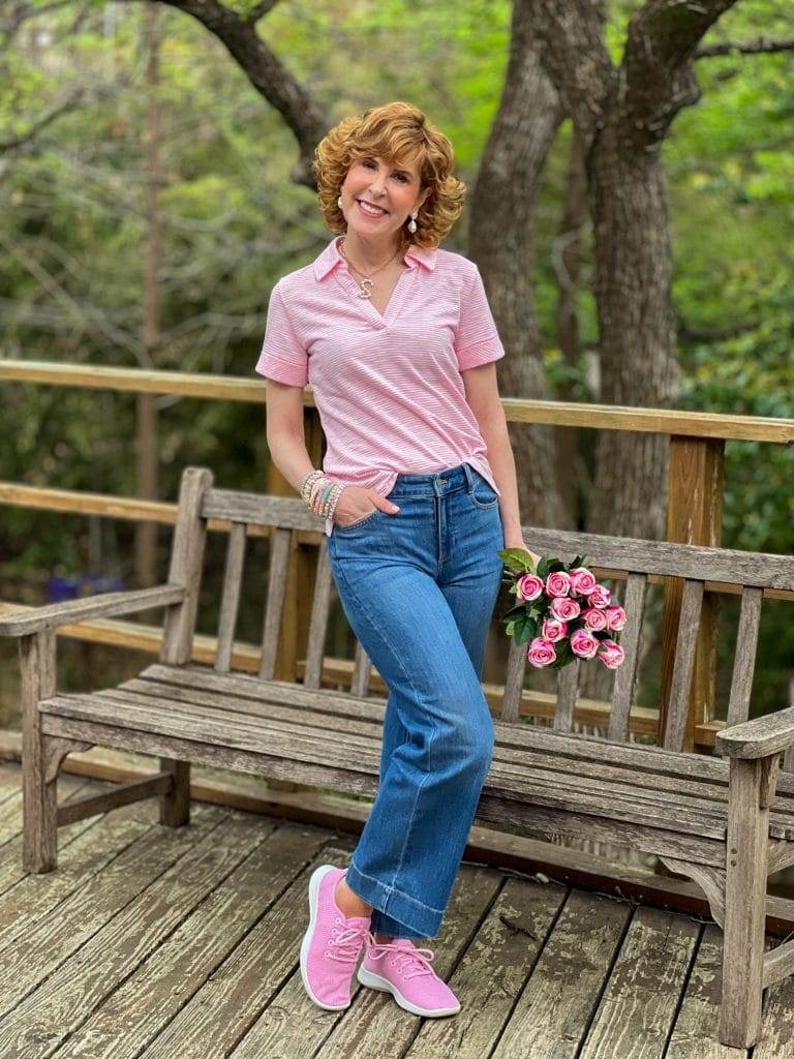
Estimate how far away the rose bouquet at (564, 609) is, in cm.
292.0
